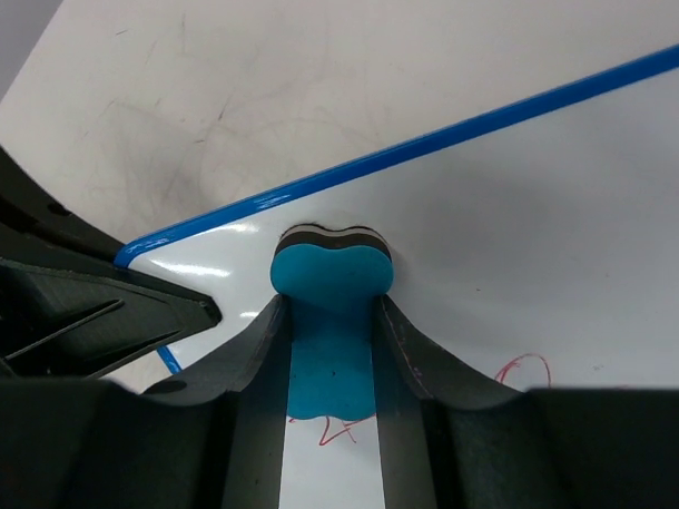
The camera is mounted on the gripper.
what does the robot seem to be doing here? wiping a whiteboard
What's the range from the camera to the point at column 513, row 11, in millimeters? 300
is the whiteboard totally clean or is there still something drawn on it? it still has some red scribbles on it.
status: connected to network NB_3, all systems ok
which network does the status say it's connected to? NB_3
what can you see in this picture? a dark gripper is holding a blue eraser over a white board with a blue edge and some red marks, lying on a scuffed pale surface.
